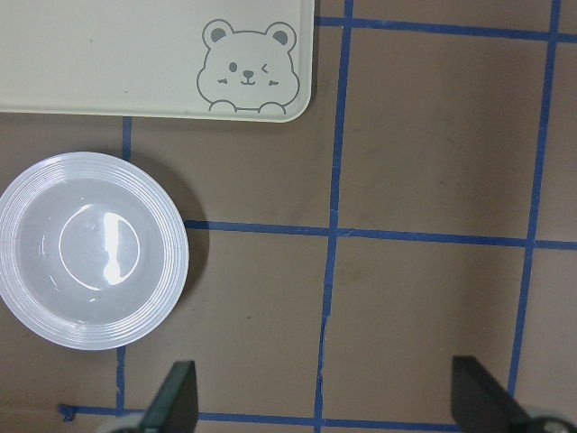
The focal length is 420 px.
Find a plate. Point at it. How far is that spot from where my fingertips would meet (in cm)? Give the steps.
Where the fingertips would meet: at (321, 367), depth ≈ 16.0 cm
Plate: at (95, 244), depth ≈ 48.8 cm
Ahead = object depth − fingertip depth = 48.8 − 16.0 = 32.8 cm
Right of the fingertips ≈ -23.9 cm
Down from the fingertips ≈ -2.6 cm
Straight-line distance = √(ahead² + right² + down²) = √(32.8² + (-23.9)² + (-2.6)²) = 40.7 cm
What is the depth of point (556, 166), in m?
0.492
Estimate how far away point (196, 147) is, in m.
0.483
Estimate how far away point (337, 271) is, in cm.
50.2
